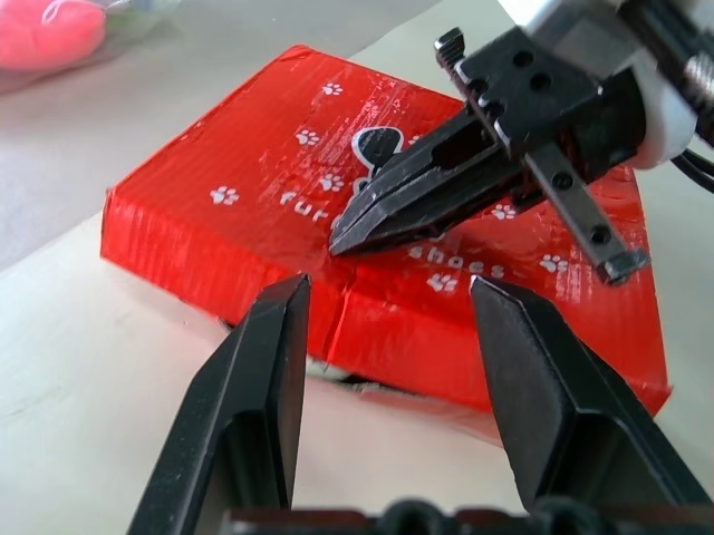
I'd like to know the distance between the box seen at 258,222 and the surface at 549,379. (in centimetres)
14.9
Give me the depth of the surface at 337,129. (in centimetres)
24.3
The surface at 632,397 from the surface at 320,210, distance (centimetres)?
15.4
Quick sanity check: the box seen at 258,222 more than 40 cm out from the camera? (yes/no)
no
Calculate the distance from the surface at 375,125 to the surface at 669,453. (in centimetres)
22.1
